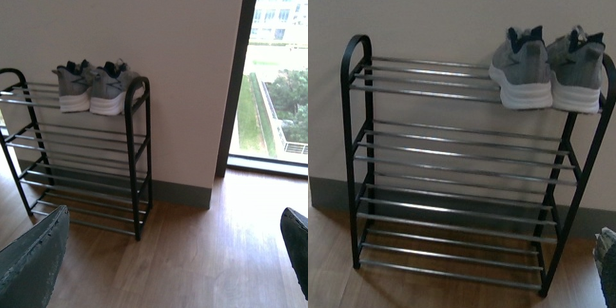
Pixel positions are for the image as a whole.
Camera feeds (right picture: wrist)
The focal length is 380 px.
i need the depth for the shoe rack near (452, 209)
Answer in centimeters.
98.1 cm.
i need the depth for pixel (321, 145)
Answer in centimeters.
97.7 cm.
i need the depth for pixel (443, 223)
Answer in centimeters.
104.5 cm.
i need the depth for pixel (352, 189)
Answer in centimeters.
82.4 cm.
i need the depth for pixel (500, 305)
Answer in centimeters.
86.9 cm.
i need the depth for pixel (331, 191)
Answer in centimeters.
105.4 cm.
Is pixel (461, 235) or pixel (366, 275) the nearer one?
Pixel (366, 275).
